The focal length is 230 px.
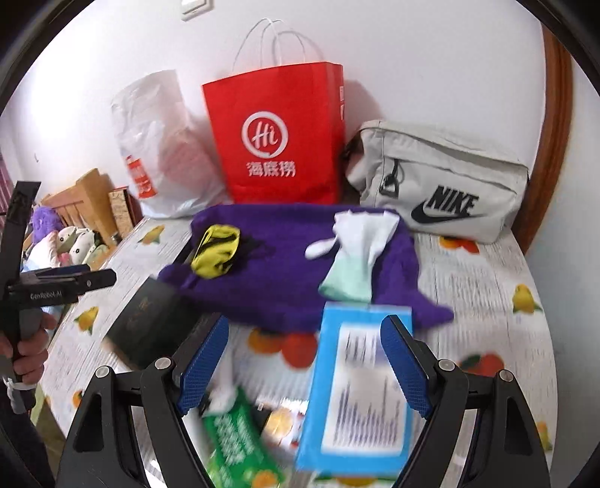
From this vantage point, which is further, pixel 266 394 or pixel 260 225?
pixel 260 225

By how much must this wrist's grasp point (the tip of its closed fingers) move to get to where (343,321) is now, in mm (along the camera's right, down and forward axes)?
(35, 25, 78)

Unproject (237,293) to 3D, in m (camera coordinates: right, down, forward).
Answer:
(-0.093, 0.053, 0.309)

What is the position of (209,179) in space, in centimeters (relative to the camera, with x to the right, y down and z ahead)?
(-20.2, -16.1, 44.2)

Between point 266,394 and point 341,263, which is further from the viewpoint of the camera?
point 341,263

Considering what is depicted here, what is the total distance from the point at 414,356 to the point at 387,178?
12.99 inches

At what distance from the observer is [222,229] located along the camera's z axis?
37.8 centimetres

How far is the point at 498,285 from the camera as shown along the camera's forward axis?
27.5 centimetres

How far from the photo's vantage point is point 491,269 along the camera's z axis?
30.0cm

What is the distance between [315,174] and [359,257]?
0.172 m

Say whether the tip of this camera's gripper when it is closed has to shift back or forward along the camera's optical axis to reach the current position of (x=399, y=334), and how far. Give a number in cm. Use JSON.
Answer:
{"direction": "back", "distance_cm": 3.5}

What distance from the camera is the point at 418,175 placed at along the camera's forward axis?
12.44 inches

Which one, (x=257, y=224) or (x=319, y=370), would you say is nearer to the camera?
(x=319, y=370)

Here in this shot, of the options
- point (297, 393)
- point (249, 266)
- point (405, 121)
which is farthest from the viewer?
point (405, 121)

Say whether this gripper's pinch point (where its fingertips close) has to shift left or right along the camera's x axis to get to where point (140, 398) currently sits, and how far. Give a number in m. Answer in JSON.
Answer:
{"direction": "left", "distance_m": 0.060}

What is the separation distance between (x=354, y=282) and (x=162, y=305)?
0.241 meters

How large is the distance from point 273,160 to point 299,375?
339mm

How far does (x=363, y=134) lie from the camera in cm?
33.5

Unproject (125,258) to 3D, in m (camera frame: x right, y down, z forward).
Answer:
(-0.394, 0.008, 0.397)

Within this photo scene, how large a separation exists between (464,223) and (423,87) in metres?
0.276

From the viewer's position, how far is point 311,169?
0.375 m

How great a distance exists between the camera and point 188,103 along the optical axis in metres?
0.430

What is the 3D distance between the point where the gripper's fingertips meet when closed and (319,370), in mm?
79

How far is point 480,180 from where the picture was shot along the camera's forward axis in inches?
11.28

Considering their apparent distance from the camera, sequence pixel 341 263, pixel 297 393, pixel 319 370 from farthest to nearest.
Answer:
1. pixel 341 263
2. pixel 297 393
3. pixel 319 370

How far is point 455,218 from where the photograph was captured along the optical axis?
12.82 inches

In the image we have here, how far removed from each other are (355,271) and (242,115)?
0.314 m
